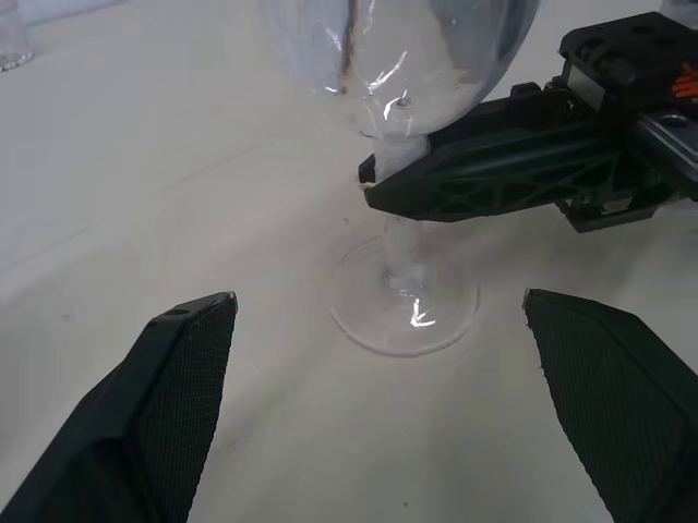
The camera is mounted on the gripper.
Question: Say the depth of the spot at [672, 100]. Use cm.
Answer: Depth: 11.3 cm.

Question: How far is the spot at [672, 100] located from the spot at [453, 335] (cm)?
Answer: Best guess: 11.2 cm.

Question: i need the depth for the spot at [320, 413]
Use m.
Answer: The camera is 0.164 m from the spot at [320, 413].

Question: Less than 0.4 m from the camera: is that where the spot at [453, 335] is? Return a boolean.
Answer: true

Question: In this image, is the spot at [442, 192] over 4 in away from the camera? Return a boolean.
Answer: true

